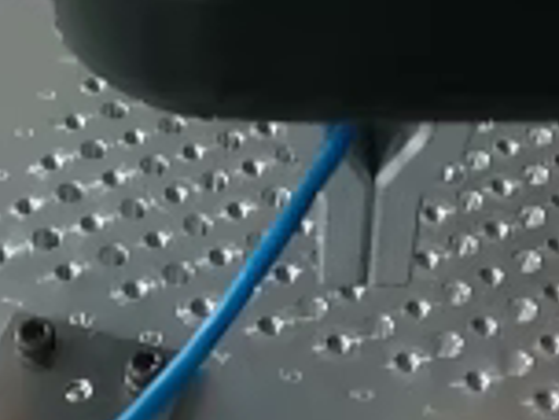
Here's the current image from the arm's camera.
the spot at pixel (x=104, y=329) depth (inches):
12.2
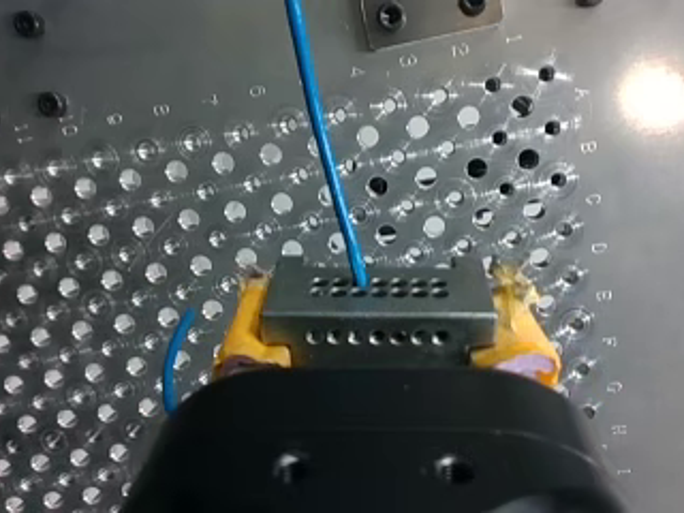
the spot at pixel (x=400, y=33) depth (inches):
9.4
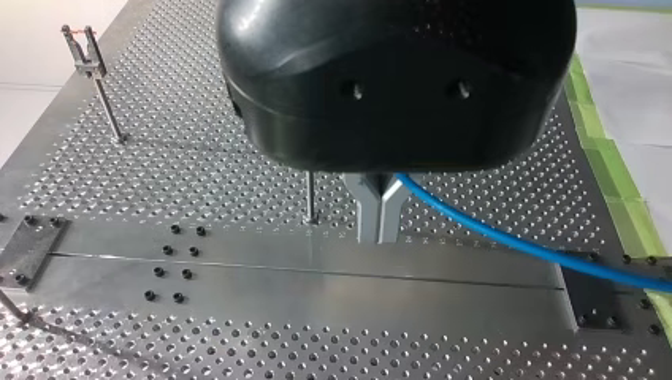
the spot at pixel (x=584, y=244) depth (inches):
22.7
